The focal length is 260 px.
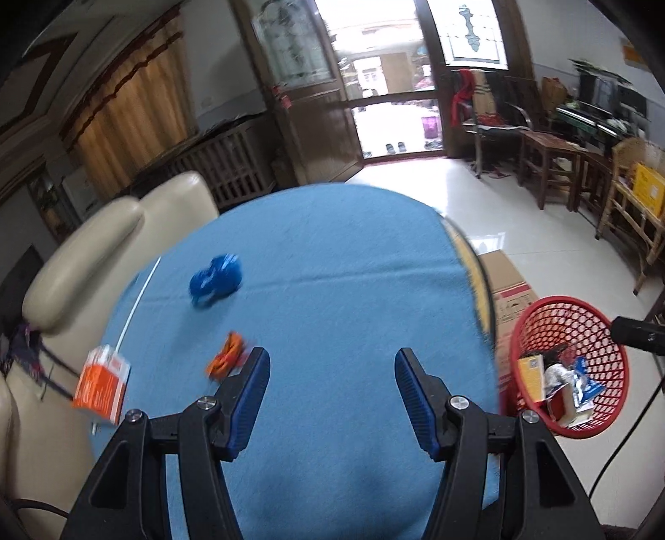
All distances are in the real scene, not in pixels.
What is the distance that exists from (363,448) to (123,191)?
4.21m

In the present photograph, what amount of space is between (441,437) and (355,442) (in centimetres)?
19.3

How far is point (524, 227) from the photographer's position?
4.149 feet

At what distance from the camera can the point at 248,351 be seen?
33.5cm

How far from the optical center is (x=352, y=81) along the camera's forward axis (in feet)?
6.90

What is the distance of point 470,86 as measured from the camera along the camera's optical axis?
161.4cm

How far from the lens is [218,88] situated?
2.01 metres

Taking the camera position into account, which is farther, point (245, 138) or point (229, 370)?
point (245, 138)

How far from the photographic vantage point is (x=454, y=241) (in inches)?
15.84

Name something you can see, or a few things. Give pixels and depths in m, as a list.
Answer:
- blue wad (216, 281): 0.418 m

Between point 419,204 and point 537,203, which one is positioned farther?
point 537,203

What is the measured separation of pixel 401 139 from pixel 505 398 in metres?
2.98

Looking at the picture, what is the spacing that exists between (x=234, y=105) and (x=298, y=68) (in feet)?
3.19

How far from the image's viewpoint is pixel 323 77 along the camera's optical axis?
1.76 metres

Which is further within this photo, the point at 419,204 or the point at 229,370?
the point at 419,204

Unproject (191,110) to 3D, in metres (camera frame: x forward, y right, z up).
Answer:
(2.139, -1.541, 1.792)

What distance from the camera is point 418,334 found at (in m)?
0.29

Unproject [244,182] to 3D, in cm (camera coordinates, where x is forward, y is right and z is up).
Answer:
(207.3, -76.3, 77.4)
